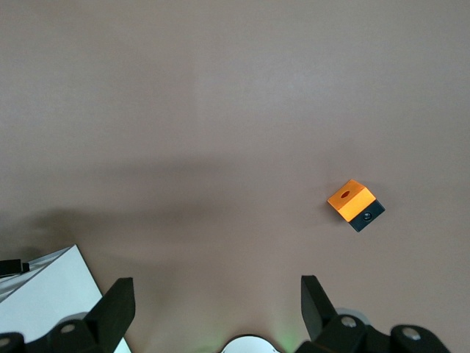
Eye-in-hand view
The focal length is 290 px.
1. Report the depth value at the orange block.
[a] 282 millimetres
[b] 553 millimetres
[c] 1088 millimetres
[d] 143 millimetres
b
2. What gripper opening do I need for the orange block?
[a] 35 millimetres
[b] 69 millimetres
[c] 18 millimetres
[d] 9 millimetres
b
